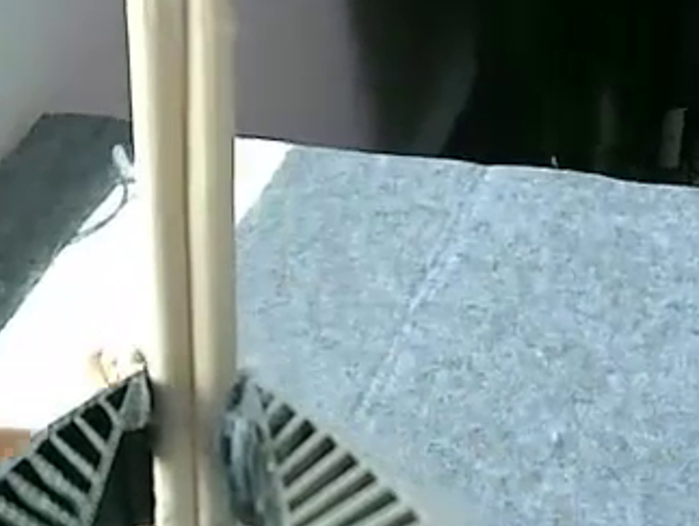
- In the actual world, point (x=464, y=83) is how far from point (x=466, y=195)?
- Estimated: 118.9 cm.
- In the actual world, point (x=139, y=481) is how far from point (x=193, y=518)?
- Estimated: 1.8 cm.
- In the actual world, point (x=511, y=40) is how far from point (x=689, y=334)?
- Estimated: 116.1 cm.
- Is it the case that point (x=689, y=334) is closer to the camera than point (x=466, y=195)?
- yep
